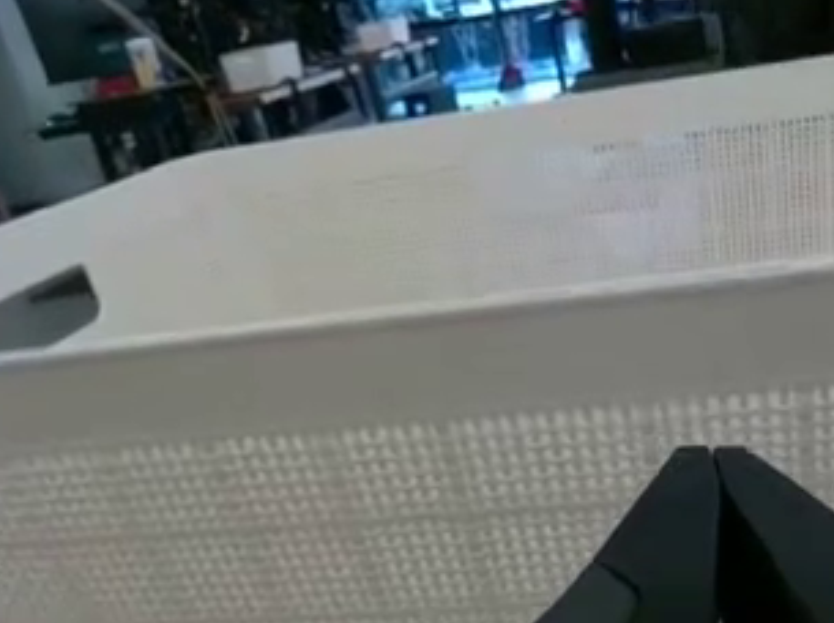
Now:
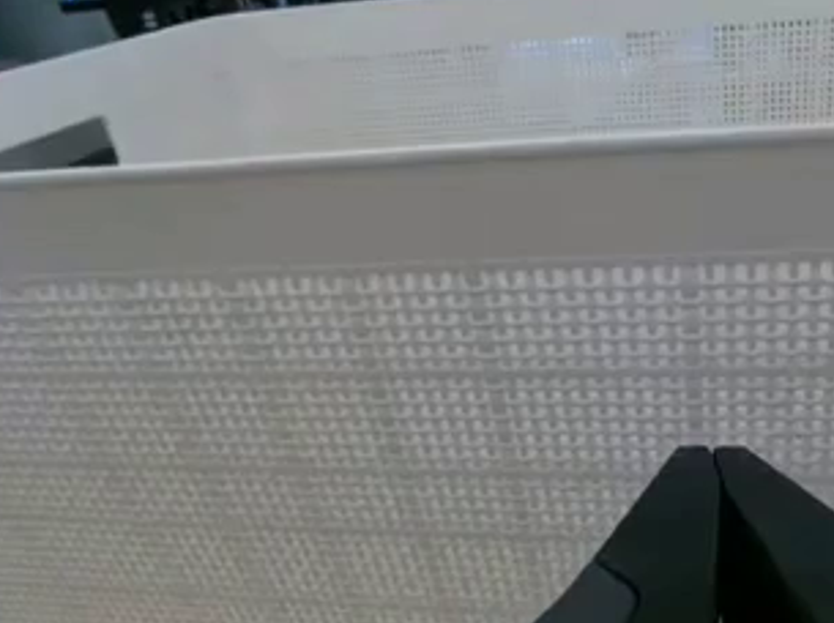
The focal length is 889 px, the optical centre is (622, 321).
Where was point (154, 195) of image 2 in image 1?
[139, 368]
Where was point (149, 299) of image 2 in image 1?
[131, 464]
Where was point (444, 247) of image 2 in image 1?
[412, 401]
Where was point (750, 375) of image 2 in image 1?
hidden
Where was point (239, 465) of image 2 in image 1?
[225, 617]
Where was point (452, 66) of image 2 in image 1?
[421, 189]
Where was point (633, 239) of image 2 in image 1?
[589, 383]
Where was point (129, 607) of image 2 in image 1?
out of view
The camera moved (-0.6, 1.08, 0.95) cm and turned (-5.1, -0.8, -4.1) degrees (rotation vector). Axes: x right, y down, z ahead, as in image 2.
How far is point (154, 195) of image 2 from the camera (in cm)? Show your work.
In image 1: (139, 368)
Lens distortion: small
Without the rotation = (139, 368) rotated by (5.1, 0.8, 4.1) degrees = (155, 255)
Shift in y = 255 − 195 = 60 px
Pixels from centre = 255 − 321 = -66 px
Depth = (focal length × move down − pixels from centre × move ahead) / shift = (889 × 1.08 − (-66) × 0.95) / 60 = (960.12 − (-62.7)) / 60 = 1022.82 / 60 = 17.0 cm
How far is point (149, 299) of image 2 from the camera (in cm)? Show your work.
In image 1: (131, 464)
Lens distortion: small
Without the rotation = (131, 464) rotated by (5.1, 0.8, 4.1) degrees = (145, 349)
Shift in y = 349 − 299 = 50 px
Pixels from centre = 349 − 321 = 28 px
Depth = (focal length × move down − pixels from centre × move ahead) / shift = (889 × 1.08 − 28 × 0.95) / 50 = (960.12 − 26.6) / 50 = 933.52 / 50 = 18.7 cm
